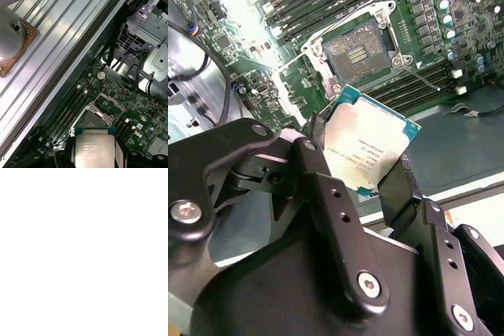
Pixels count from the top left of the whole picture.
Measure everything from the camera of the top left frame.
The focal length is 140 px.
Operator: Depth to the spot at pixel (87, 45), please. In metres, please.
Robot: It's about 0.194 metres away.
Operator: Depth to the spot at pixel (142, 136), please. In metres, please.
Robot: It's about 0.322 metres away.
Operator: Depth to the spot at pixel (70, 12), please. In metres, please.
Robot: It's about 0.383 metres away.
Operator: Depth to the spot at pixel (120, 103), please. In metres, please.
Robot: It's about 0.332 metres away.
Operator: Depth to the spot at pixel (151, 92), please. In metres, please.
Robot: It's about 0.343 metres away.
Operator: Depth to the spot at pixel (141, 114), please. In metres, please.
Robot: It's about 0.327 metres away.
